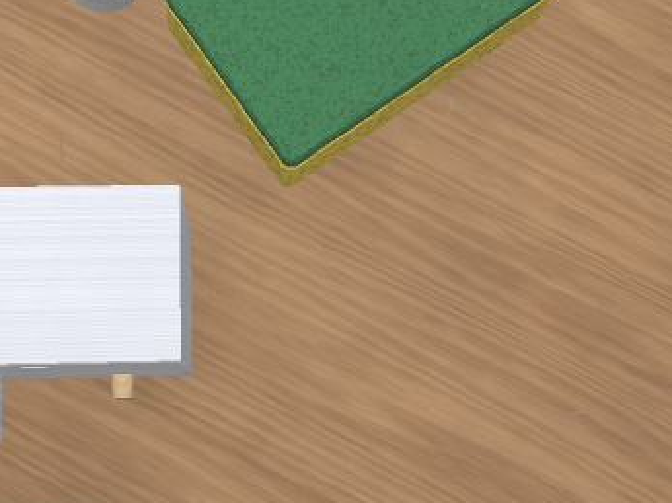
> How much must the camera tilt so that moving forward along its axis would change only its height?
12 deg.
